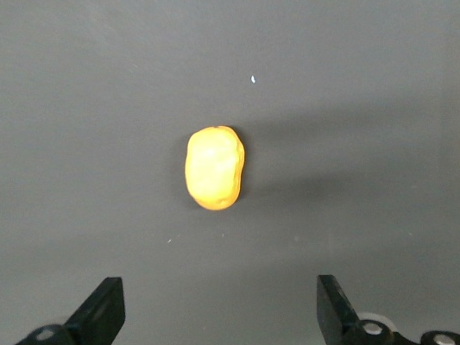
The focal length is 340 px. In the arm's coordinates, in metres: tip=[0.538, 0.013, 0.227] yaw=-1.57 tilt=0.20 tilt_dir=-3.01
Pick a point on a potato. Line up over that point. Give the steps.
Potato: at (216, 169)
Spot straight below the gripper: (227, 179)
Gap right in the picture ≈ -0.011 m
Gap up in the picture ≈ 0.011 m
Picture right, in the arm's axes = (cos(yaw), sin(yaw)) = (cos(-1.57), sin(-1.57)) = (0.001, -1.000)
Picture up, in the arm's axes = (-sin(yaw), cos(yaw)) = (1.000, 0.001)
Move = gap right · picture right + gap up · picture up = -0.011 · (0.001, -1.000) + 0.011 · (1.000, 0.001) = (0.011, 0.011) m
Target = tip + move = (0.538, 0.013) + (0.011, 0.011) = (0.549, 0.024) m
Distance to move = √(0.011² + 0.011²) = 0.016 m
Lined up to begin with (within 0.02 m)? 0.016 < 0.02, so yes
